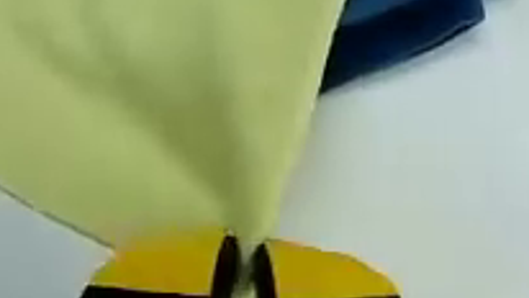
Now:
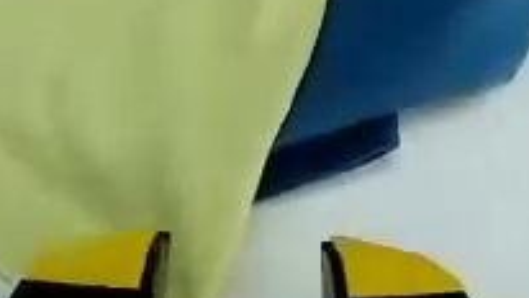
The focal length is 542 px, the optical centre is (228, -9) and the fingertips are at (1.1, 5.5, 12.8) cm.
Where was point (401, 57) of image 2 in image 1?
out of view
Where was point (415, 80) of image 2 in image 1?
out of view
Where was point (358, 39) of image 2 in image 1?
out of view
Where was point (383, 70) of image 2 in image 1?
out of view
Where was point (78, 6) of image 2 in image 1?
out of view
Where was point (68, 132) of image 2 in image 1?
[103, 39]
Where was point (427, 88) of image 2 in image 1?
out of view
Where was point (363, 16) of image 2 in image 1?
out of view
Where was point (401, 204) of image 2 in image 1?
[490, 86]
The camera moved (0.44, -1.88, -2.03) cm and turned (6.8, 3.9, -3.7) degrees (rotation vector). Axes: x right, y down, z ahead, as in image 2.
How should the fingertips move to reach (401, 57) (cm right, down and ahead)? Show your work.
Match in image 1: out of view, so can't triangulate
Estimated depth ≈ 16.8 cm
Right of the camera ≈ 5.6 cm
Down from the camera ≈ 2.1 cm
Offset = (right, down, depth) - fingertips = (5.6, 2.1, 16.8) - (1.1, 5.5, 12.8) = (4.5, -3.4, 4.0) cm
Between the fingers? no
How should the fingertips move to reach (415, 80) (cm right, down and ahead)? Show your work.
Match in image 1: out of view, so can't triangulate
Estimated depth ≈ 16.4 cm
Right of the camera ≈ 6.0 cm
Down from the camera ≈ 2.8 cm
Offset = (right, down, depth) - fingertips = (6.0, 2.8, 16.4) - (1.1, 5.5, 12.8) = (4.9, -2.7, 3.6) cm
Between the fingers? no
